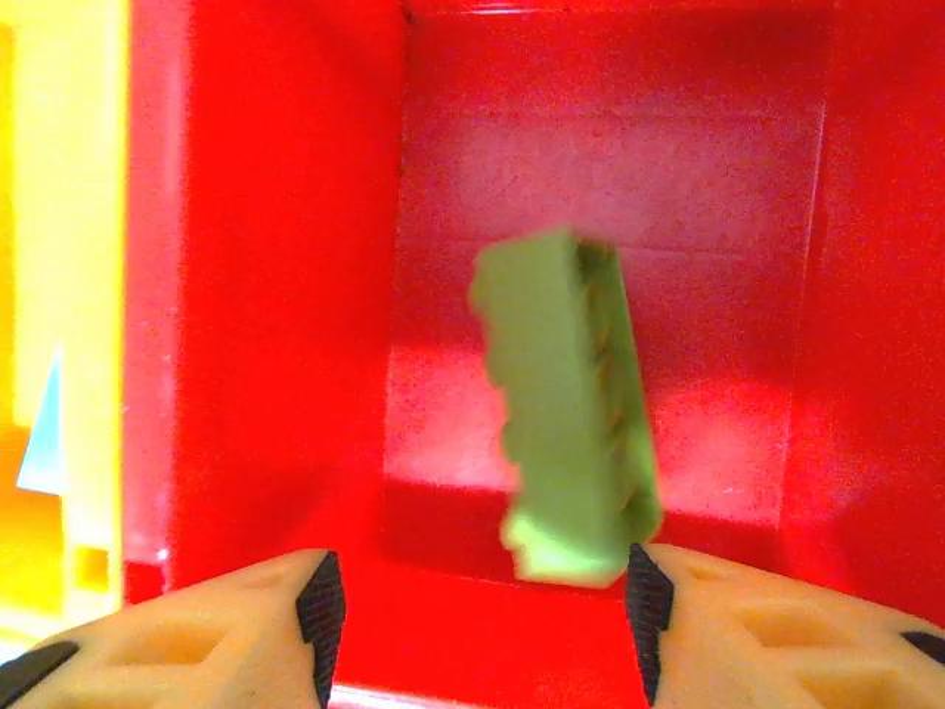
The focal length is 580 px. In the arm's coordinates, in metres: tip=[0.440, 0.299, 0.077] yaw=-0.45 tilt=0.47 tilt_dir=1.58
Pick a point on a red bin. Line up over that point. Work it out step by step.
Red bin: at (282, 296)
Where the gripper would land: (526, 491)
Offset right in the image ≈ -0.036 m
Offset up in the image ≈ 0.046 m
Image right, in the arm's axes = (cos(yaw), sin(yaw)) = (cos(-0.45), sin(-0.45)) = (0.900, -0.435)
Image up, in the arm's axes = (-sin(yaw), cos(yaw)) = (0.435, 0.900)
Move = offset right × image right + offset up × image up = -0.036 × (0.900, -0.435) + 0.046 × (0.435, 0.900) = (-0.012, 0.057) m
Goal = tip + move = (0.440, 0.299) + (-0.012, 0.057) = (0.428, 0.356) m
Length of the move = √((-0.012)² + 0.057²) = 0.058 m
Already lined up (within 0.02 m)? 0.058 ≥ 0.02, so no
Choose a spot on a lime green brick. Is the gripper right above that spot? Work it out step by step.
Lime green brick: at (569, 429)
Where the gripper would land: (526, 491)
Offset right in the image ≈ 0.013 m
Offset up in the image ≈ 0.021 m
Image right, in the arm's axes = (cos(yaw), sin(yaw)) = (cos(-0.45), sin(-0.45)) = (0.900, -0.435)
Image up, in the arm's axes = (-sin(yaw), cos(yaw)) = (0.435, 0.900)
Move = offset right × image right + offset up × image up = 0.013 × (0.900, -0.435) + 0.021 × (0.435, 0.900) = (0.021, 0.013) m
Goal = tip + move = (0.440, 0.299) + (0.021, 0.013) = (0.461, 0.312) m
Length of the move = √(0.021² + 0.013²) = 0.025 m
Lined up (within 0.02 m)? 0.025 ≥ 0.02, so no
